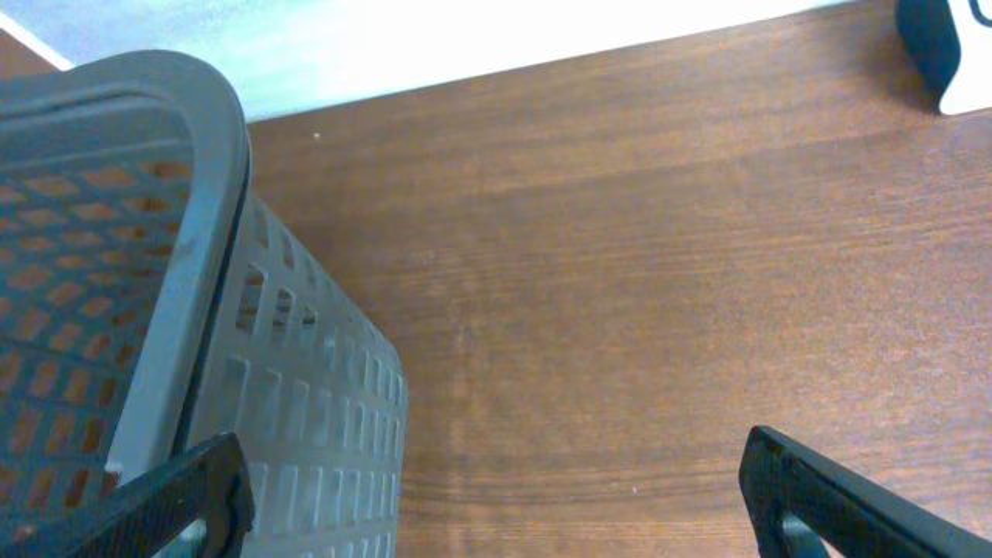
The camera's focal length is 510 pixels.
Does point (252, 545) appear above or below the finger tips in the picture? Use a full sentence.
In the picture, point (252, 545) is below the finger tips.
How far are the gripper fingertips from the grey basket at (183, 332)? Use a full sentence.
The grey basket at (183, 332) lies roughly 10.1 cm from the fingertips.
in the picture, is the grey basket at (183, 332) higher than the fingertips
Yes.
